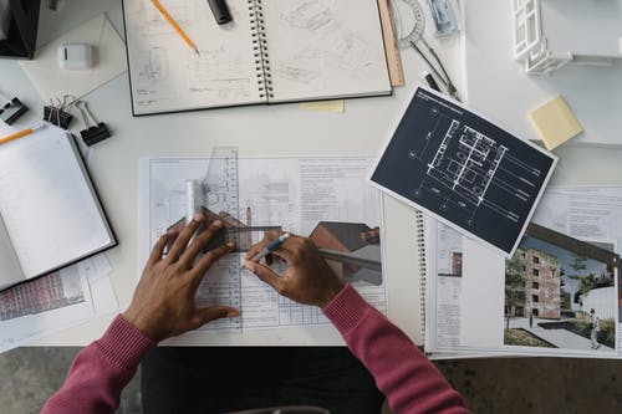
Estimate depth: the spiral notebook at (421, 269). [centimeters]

114.6 cm from the camera.

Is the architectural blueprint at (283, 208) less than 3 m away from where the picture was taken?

yes

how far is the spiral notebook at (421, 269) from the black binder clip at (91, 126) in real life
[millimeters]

Best guess: 593 mm.

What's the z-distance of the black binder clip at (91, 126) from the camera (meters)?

About 1.142 m from the camera.

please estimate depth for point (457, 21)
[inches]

Somewhere near 46.3 in.

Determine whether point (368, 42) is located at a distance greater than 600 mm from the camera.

yes

